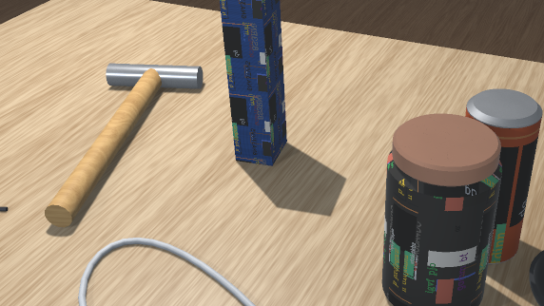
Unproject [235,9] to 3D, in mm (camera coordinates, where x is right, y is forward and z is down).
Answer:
(-31, 600, -124)

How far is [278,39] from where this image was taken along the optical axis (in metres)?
0.643

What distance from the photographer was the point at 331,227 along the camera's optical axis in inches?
23.48

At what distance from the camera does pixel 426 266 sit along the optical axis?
0.466 metres

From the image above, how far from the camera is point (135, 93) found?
0.769 metres

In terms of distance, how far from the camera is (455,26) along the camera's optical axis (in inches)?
97.62

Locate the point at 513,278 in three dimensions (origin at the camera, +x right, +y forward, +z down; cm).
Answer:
(18.7, 53.1, 9.8)

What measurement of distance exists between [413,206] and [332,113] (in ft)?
1.063

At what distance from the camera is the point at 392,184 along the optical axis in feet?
1.504

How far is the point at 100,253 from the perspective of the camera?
22.78 inches

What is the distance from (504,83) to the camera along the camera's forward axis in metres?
0.797
